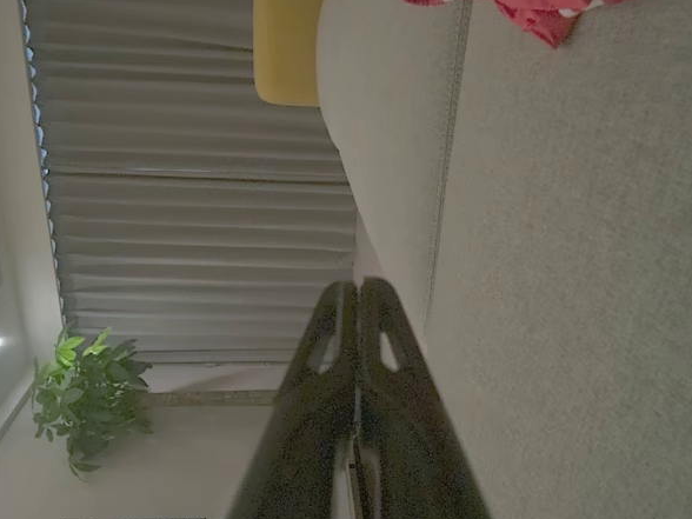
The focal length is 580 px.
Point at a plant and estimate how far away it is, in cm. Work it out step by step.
Location: (87, 383)
Opposite edges: (32, 403), (141, 403)
Apparent size = 141 - 32 = 109 px
Real size ≈ 61.5 cm
Depth = focal length * real size / apparent size = 580 * 61.5 / 109 = 327.2 cm
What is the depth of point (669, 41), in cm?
17.1
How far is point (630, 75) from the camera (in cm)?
18.8
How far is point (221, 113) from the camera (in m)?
3.69
